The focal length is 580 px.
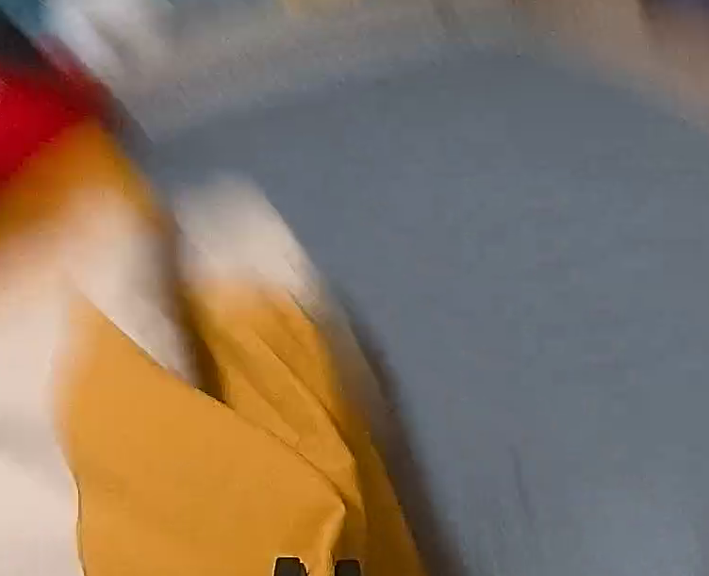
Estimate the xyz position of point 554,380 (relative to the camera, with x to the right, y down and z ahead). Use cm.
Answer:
(11.6, 4.9, 32.1)

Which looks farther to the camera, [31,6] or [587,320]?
[31,6]

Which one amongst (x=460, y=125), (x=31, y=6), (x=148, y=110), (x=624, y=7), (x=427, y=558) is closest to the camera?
(x=427, y=558)

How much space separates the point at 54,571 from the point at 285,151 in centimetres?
50.8

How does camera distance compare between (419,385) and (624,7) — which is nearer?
(419,385)

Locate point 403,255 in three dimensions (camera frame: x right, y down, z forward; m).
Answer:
(0.038, -0.025, 0.446)

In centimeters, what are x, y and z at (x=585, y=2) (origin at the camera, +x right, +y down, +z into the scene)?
(38.3, -49.9, 84.3)

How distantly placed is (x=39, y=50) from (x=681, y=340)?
0.887 meters

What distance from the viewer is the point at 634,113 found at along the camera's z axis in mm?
565

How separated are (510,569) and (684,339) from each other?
7.31 inches

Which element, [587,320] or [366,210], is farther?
[366,210]

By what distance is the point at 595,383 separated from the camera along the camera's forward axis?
1.023 feet

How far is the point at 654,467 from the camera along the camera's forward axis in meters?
0.261

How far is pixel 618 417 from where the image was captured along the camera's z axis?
0.290 meters

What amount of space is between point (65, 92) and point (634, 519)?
87.3 centimetres

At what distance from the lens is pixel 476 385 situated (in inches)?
13.03

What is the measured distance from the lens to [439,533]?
10.34 inches

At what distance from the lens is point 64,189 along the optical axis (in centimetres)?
65.1

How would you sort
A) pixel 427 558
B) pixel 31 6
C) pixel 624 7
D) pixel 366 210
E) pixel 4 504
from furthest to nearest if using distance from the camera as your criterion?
pixel 31 6 > pixel 624 7 > pixel 366 210 > pixel 4 504 > pixel 427 558

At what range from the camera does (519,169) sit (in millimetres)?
513

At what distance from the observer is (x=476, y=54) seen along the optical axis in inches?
31.30

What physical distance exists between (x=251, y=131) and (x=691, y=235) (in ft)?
1.773

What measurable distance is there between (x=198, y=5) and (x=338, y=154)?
0.639 meters
